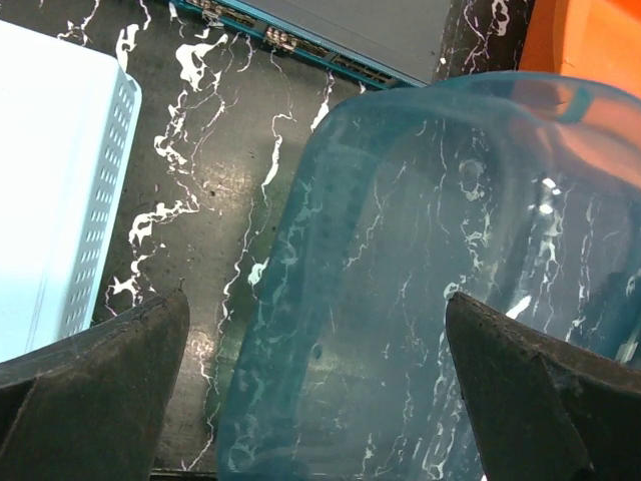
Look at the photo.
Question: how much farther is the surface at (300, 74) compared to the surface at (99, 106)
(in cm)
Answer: 13.2

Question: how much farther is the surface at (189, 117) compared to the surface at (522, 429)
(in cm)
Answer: 28.5

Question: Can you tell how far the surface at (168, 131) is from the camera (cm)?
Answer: 37.2

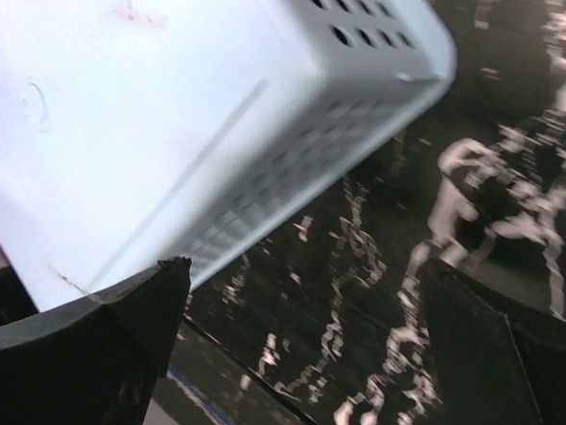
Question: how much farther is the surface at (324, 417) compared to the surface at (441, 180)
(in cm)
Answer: 9.1

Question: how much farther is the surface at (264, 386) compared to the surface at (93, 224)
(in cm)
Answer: 10.0

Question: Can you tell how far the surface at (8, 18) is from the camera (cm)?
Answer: 19.7

